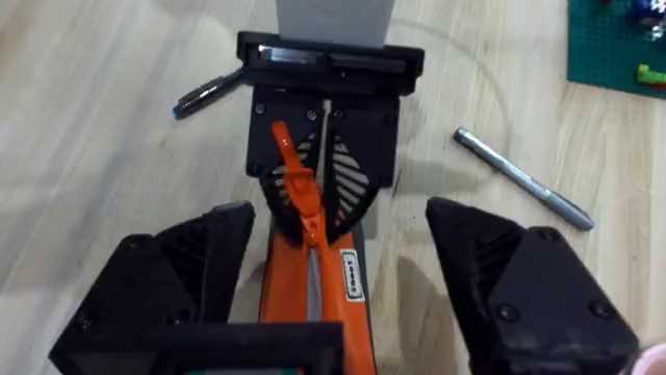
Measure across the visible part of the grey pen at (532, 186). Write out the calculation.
True size: about 14.2 cm
Endpoints: (454, 132), (593, 228)
Size in pixels = sqrt((593 - 454)^2 + (228 - 132)^2) = 169 px
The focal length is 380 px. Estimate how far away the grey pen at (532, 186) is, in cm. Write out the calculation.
Distance = focal length * true size / size in pixels = 380 * 14.2 / 169 = 31.9 cm
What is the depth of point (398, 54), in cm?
20.0
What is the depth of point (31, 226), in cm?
31.4
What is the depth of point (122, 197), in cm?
32.5
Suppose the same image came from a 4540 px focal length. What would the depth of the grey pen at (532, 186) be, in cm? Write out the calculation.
Distance = focal length * true size / size in pixels = 4540 * 14.2 / 169 = 381.5 cm
